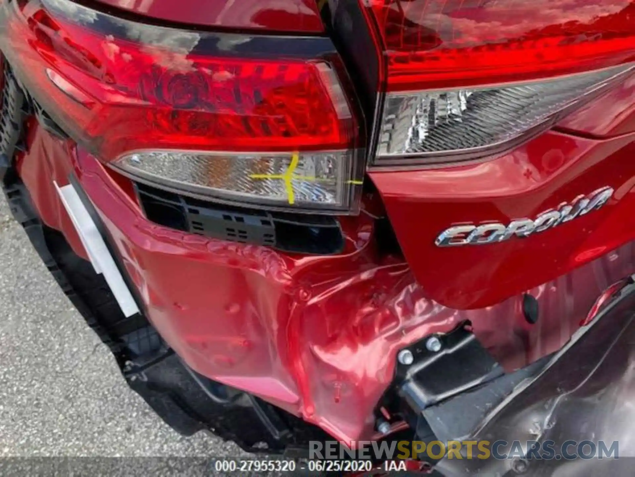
Who's farther from the camera here, the black plastic bracket or the chrome corolla badge?
(A) the black plastic bracket
(B) the chrome corolla badge
Answer:
(A) the black plastic bracket
What depth does the camera see the tail light clear lens seen at (476, 118) at?
(A) 57.4 inches
(B) 26.6 inches
(C) 39.1 inches
(D) 84.2 inches
Answer:
(C) 39.1 inches
How much length does the chrome corolla badge have?
(A) 6.9 inches
(B) 4.8 inches
Answer:
(A) 6.9 inches
Longest side of the black vent grille — how long?
(A) 8.3 inches
(B) 2.4 inches
(C) 4.5 inches
(D) 15.6 inches
Answer:
(A) 8.3 inches
What's the depth of the white tape strip in this frame?
(A) 26.6 inches
(B) 50.5 inches
Answer:
(B) 50.5 inches
What's the spatial distance between the black plastic bracket seen at (445, 369) and the tail light clear lens seen at (476, 118)?
(A) 13.9 inches
(B) 9.1 inches
Answer:
(A) 13.9 inches
